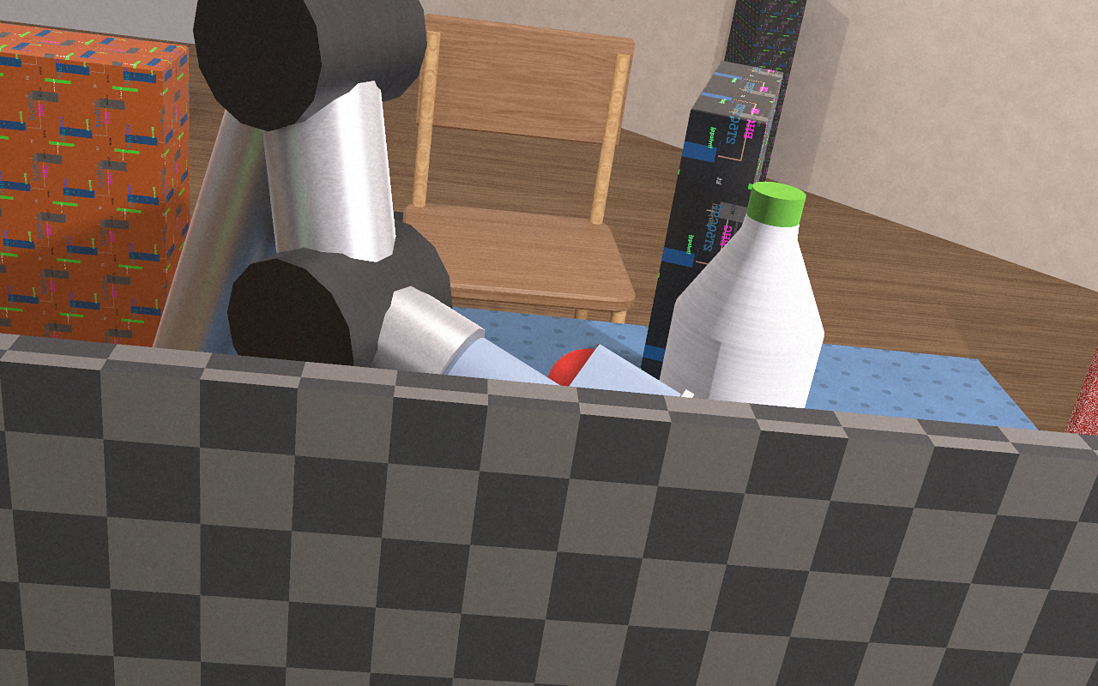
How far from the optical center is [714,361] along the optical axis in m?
0.625

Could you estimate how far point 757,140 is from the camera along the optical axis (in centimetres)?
76.6

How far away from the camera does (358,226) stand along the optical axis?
0.565m

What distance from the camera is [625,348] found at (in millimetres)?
1132

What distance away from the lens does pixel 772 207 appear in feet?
2.000

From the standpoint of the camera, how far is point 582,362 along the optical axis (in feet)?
3.074

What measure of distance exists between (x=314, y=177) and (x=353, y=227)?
0.031 meters

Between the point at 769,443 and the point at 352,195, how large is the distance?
0.852ft

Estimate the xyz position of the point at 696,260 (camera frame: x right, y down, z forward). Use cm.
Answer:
(10.8, -6.0, 81.2)

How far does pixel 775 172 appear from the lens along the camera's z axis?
14.717 feet

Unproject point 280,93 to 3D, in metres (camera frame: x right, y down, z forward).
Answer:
(-0.131, -0.121, 0.544)

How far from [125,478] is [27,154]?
139.4 centimetres

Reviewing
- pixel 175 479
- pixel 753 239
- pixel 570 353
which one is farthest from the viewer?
pixel 570 353

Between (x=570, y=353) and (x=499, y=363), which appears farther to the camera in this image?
(x=570, y=353)

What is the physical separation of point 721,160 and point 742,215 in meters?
0.042

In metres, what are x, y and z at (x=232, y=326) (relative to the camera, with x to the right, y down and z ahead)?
(-0.164, -0.009, 0.577)

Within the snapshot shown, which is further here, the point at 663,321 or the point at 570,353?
the point at 570,353

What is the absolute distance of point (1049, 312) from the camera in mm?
3583

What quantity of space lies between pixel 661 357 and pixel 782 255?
9.57 inches

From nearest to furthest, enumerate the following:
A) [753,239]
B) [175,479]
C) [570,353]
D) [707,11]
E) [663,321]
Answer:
[175,479], [753,239], [663,321], [570,353], [707,11]

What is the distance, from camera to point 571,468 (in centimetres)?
41.1

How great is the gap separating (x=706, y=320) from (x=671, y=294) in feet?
0.666
